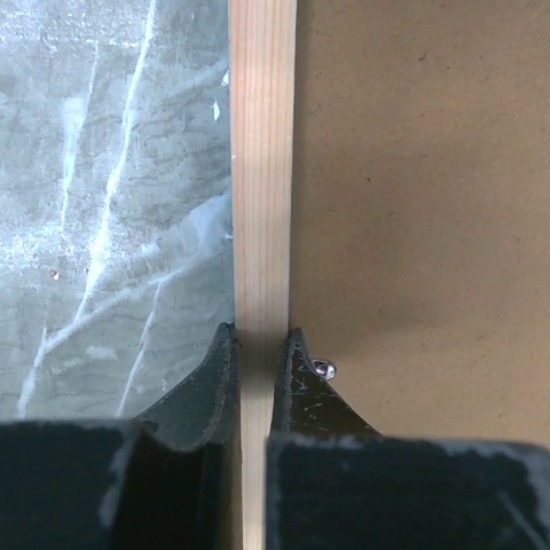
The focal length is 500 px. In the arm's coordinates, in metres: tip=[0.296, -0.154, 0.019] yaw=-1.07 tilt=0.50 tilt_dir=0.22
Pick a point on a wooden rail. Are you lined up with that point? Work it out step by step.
Wooden rail: pixel (262, 172)
Spot straight below the gripper: (266, 322)
Gap right in the image: about -0.002 m
Gap up in the image: about 0.049 m
Image right, in the arm's axes = (cos(yaw), sin(yaw)) = (cos(-1.07), sin(-1.07)) = (0.480, -0.877)
Image up, in the arm's axes = (-sin(yaw), cos(yaw)) = (0.877, 0.480)
Move = gap right * image right + gap up * image up = -0.002 * (0.480, -0.877) + 0.049 * (0.877, 0.480) = (0.042, 0.025) m
New position = tip + move = (0.296, -0.154) + (0.042, 0.025) = (0.338, -0.129) m
Length of the move = sqrt(0.042^2 + 0.025^2) = 0.049 m
Lined up (within 0.02 m)? 0.049 >= 0.02, so no
